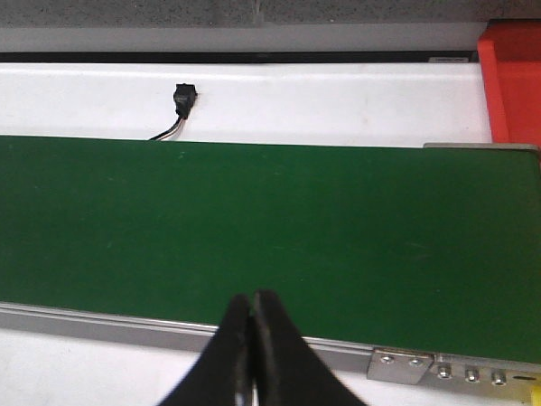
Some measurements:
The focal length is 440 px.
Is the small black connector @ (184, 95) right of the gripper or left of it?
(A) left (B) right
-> A
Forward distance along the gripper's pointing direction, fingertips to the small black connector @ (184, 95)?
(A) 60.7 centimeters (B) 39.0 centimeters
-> B
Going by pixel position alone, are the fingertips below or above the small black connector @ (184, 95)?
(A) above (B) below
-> B
